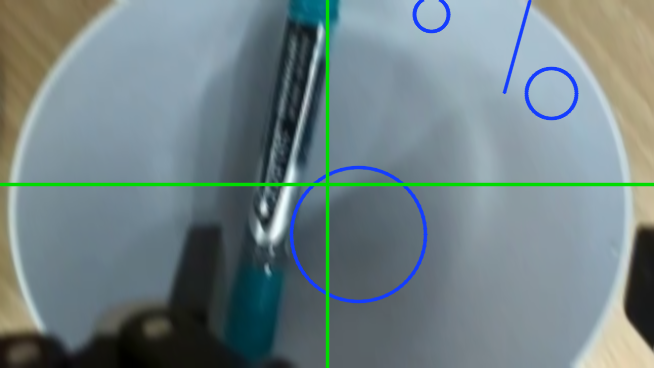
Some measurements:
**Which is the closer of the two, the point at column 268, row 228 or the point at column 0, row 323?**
The point at column 268, row 228.

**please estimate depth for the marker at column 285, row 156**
23.5 centimeters.

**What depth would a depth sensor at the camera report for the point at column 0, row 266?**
27.7 centimeters.

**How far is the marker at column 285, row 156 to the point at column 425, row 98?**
5.3 centimeters.

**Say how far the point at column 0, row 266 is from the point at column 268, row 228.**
10.9 centimeters.

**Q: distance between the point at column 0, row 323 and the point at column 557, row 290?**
20.6 centimeters.

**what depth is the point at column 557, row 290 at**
24.2 centimeters.

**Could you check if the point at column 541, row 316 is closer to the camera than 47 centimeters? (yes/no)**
Yes.

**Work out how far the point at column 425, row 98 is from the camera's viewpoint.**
25.4 centimeters.

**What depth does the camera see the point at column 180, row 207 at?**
26.2 centimeters.

